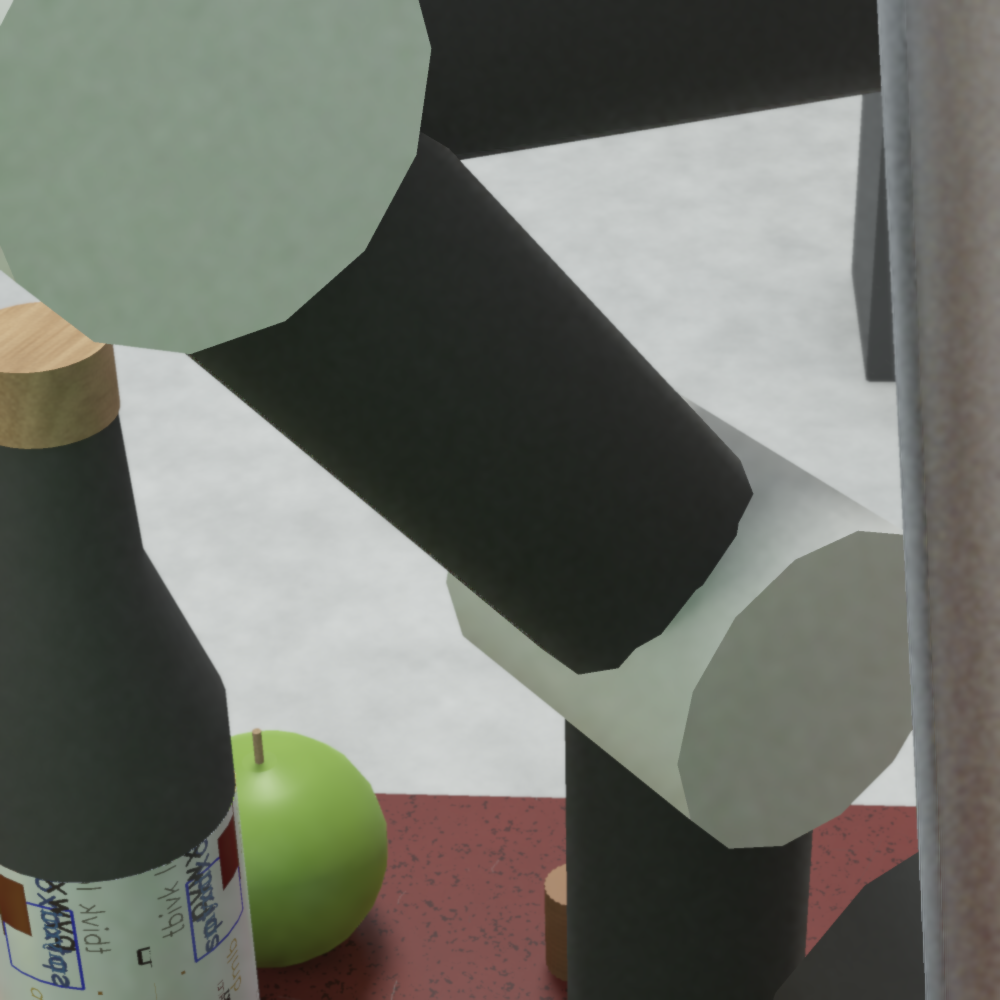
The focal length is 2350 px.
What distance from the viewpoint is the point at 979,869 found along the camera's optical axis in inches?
10.39

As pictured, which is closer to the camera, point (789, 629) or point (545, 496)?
point (545, 496)

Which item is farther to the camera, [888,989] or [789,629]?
[789,629]

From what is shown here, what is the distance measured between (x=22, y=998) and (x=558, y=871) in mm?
162

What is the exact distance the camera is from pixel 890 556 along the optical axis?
42.8cm

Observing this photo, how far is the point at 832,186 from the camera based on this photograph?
259.3 cm

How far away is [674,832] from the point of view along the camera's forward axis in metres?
0.456

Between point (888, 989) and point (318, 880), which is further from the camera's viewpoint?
point (318, 880)

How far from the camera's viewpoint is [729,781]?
1.405 feet

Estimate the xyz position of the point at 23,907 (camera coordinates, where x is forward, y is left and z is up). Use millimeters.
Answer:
(511, 103, -88)

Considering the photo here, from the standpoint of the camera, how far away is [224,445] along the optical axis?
215.1 centimetres

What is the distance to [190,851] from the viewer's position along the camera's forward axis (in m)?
0.510

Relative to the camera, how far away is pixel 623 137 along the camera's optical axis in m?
2.720

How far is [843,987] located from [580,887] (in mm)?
146

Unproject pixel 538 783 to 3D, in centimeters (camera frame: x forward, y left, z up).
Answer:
(172.8, -2.8, -20.8)

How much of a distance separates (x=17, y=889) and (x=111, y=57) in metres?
0.265

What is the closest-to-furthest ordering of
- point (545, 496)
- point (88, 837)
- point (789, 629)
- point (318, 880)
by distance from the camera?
point (545, 496), point (789, 629), point (88, 837), point (318, 880)

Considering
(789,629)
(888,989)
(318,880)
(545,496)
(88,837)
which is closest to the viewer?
(888,989)

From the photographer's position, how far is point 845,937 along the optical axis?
13.53 inches

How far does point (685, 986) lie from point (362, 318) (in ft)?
0.625

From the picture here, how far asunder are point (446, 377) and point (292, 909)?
0.284 m

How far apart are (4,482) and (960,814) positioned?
25.8 cm

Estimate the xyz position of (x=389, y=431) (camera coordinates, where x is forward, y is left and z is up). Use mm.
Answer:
(364, 17, 11)
